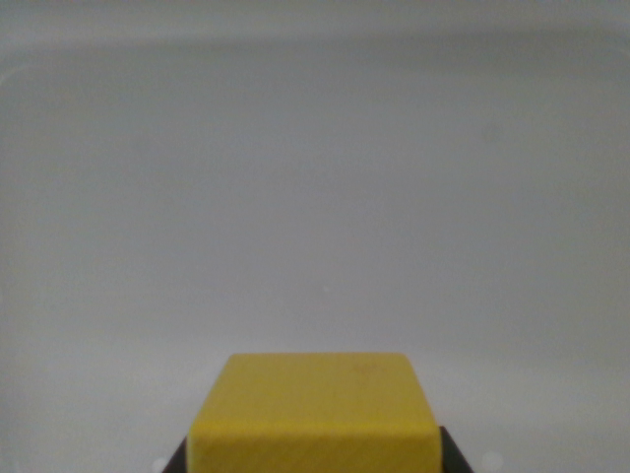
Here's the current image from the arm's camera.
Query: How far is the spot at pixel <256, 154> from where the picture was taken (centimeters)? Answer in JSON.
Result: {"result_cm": 42.2}
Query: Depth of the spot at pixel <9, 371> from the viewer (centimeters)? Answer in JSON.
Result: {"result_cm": 44.7}
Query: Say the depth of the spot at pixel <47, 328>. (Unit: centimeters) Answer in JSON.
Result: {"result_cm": 44.3}
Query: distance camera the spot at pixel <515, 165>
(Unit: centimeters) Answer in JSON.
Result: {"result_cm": 41.7}
